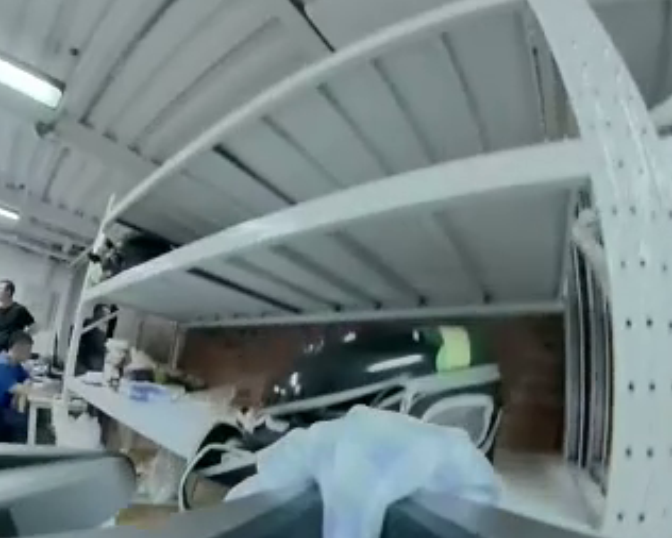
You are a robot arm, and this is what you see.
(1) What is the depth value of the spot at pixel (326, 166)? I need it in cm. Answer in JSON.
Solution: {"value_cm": 109.3}
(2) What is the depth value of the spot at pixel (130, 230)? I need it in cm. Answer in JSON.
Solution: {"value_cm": 162.9}
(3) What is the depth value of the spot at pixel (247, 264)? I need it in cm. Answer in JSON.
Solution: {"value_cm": 84.6}
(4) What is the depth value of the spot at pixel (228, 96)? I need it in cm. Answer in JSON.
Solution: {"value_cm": 206.3}
